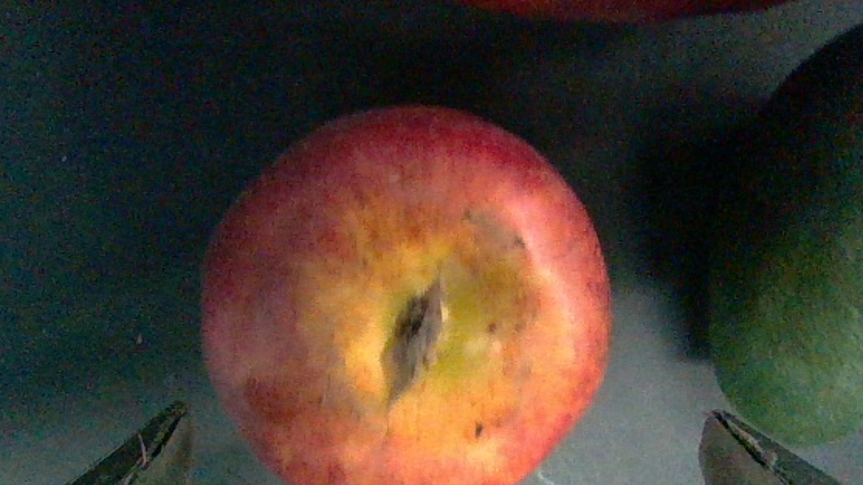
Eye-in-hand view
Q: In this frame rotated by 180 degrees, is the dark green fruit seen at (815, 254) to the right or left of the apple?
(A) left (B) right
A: A
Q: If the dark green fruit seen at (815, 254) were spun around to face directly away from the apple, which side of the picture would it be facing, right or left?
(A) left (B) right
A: B
